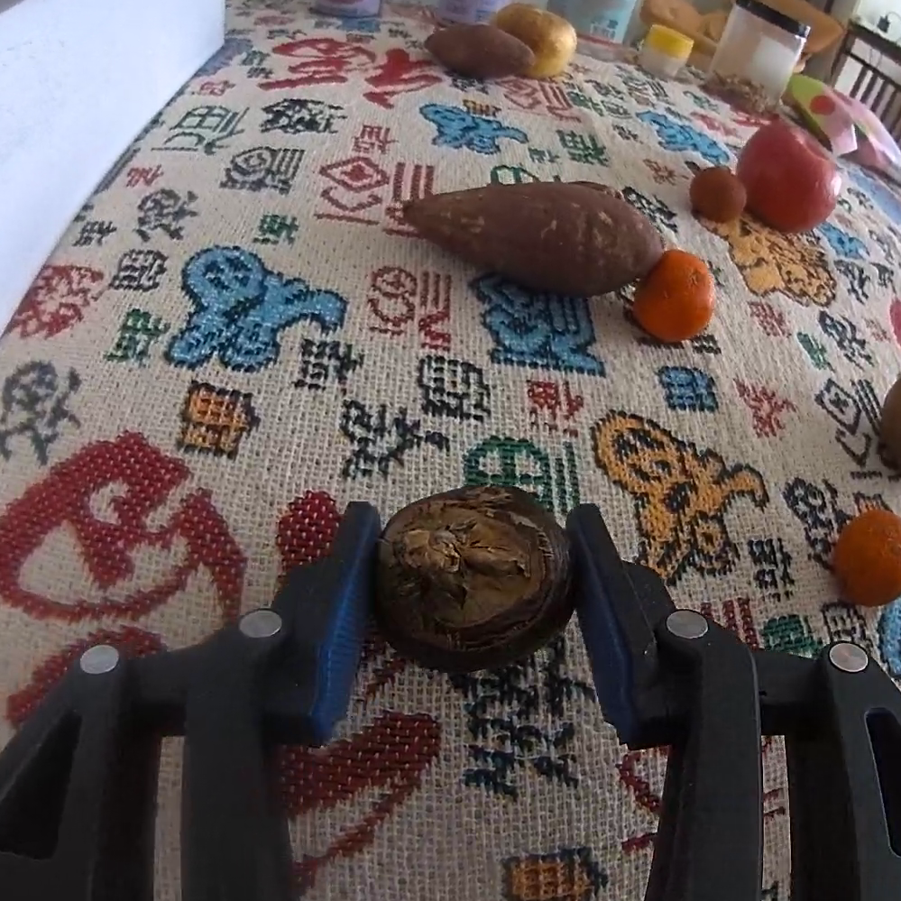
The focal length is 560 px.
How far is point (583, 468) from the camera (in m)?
0.15
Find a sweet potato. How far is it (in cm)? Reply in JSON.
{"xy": [554, 235], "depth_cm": 17.3}
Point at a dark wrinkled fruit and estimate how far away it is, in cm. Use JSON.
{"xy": [473, 565], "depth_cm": 9.8}
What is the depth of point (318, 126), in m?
0.25
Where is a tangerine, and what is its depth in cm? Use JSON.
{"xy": [674, 305], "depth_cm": 17.9}
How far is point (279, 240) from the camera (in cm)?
19.2
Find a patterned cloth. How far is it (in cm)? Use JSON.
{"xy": [238, 350], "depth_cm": 15.7}
